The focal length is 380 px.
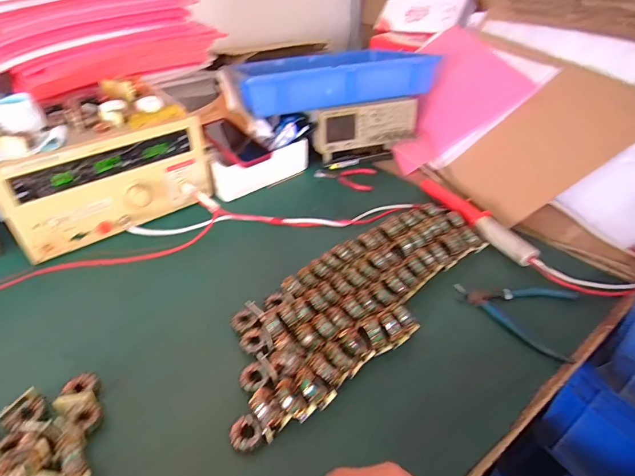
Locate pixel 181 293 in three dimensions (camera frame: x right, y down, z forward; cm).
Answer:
(-28.3, 11.5, 75.9)

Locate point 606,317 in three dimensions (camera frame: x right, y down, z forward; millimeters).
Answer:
(374, 103, 525)

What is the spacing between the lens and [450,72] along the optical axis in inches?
40.67

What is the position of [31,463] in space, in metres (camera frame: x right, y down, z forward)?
(-0.243, 0.192, 0.299)

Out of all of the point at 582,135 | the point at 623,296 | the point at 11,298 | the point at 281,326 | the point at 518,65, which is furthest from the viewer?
the point at 582,135

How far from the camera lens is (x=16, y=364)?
0.589 m

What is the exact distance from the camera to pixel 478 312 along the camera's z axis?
516 millimetres

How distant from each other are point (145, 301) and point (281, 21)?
1.543 m

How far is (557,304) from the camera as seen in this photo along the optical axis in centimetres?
53.8

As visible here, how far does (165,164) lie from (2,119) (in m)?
0.240

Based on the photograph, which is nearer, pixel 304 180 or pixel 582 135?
pixel 304 180

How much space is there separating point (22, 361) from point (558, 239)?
90.7 centimetres

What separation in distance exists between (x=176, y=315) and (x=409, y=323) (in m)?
0.498

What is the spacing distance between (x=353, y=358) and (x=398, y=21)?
1104 mm

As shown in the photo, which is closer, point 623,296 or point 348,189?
point 623,296

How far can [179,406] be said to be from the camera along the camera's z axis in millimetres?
739

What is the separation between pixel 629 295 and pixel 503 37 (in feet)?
1.911

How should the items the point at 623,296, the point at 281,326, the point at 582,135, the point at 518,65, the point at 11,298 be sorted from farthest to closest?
the point at 582,135
the point at 518,65
the point at 11,298
the point at 623,296
the point at 281,326

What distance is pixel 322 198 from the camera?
0.755 meters

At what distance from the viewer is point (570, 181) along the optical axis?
1.057 meters

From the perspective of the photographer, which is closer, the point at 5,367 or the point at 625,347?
the point at 625,347

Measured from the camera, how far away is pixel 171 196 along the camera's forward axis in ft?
2.135

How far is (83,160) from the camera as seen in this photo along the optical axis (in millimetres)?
537
